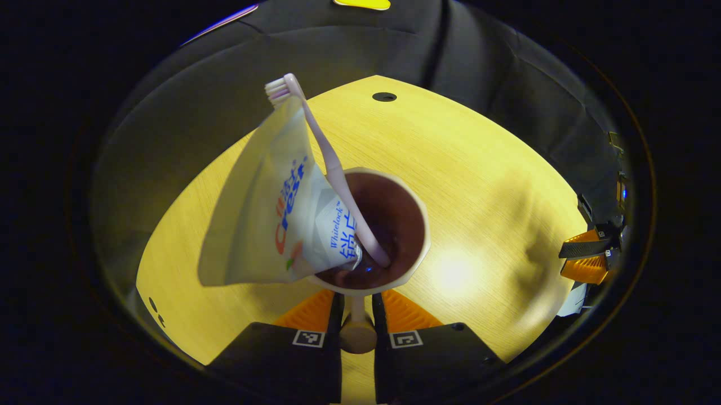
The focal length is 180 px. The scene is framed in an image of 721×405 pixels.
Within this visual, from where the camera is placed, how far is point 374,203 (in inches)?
4.55

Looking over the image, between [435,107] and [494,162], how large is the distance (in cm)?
19.4

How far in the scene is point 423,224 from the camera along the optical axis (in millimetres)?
84

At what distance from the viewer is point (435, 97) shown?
0.344 meters

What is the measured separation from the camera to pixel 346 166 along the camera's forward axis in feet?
0.779

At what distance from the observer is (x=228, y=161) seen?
247 mm

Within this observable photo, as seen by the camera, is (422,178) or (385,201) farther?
(422,178)

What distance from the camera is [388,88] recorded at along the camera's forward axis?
353 mm

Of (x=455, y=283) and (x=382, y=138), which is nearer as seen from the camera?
(x=455, y=283)

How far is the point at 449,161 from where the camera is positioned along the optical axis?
243 millimetres

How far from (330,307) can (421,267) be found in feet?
0.393

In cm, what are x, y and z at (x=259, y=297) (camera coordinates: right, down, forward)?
(-11.4, 11.9, 15.8)

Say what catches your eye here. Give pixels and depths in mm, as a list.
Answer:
- cup (418, 247): 85 mm

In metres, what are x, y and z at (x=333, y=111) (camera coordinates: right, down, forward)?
(-0.050, -0.206, 0.298)

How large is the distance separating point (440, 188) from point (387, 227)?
135 mm

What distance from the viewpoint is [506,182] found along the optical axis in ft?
0.737

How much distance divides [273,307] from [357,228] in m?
0.158

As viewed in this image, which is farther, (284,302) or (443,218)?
(443,218)
